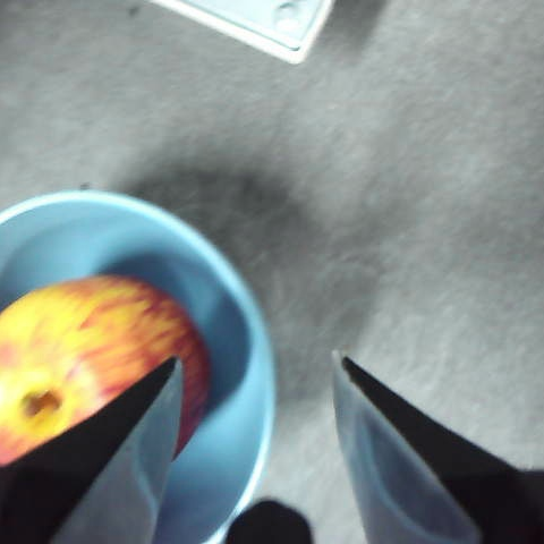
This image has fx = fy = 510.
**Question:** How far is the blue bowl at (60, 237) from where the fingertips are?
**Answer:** 0.091 meters

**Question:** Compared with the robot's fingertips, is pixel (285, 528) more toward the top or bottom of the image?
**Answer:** bottom

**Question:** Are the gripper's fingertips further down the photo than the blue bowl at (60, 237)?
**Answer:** yes

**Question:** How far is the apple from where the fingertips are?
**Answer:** 0.054 meters

